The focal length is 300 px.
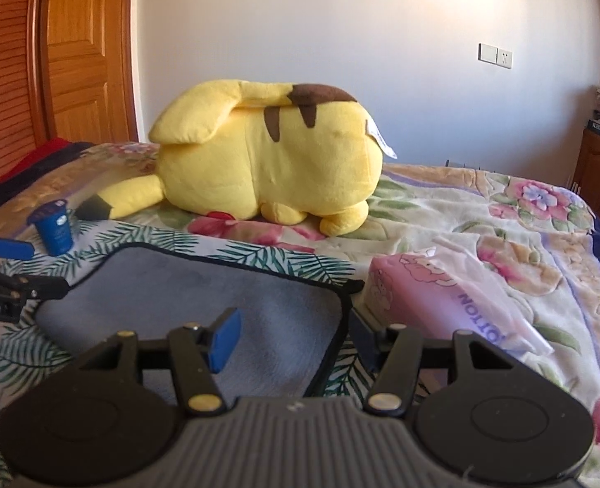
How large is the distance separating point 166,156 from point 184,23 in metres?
1.336

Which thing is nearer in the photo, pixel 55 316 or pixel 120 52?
pixel 55 316

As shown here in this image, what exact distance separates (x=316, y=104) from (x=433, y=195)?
30.5cm

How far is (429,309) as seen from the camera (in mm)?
215

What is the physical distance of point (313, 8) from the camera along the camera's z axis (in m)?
1.079

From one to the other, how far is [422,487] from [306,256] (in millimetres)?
329

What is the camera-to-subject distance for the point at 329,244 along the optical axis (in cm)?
44.0

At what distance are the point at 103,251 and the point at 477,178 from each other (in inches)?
29.31

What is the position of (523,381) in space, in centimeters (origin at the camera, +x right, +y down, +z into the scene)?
(5.4, 3.3, 5.3)

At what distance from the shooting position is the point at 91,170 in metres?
0.608

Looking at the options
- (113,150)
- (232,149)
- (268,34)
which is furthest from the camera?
(268,34)

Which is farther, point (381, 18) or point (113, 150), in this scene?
point (381, 18)

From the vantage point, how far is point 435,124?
4.015ft

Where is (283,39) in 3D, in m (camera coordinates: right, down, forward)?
(-0.075, -0.944, 1.192)

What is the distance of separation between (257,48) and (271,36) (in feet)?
0.292

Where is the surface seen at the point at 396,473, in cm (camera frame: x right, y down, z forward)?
(1.6, 3.7, 3.7)

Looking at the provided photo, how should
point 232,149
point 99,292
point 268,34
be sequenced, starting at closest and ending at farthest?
point 99,292, point 232,149, point 268,34

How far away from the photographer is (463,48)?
99.7cm

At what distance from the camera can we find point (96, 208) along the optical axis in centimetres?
41.9

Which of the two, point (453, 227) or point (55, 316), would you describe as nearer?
point (55, 316)

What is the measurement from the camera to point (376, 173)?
16.74 inches

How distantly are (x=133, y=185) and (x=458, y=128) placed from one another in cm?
132.6

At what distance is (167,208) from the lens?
48.2cm
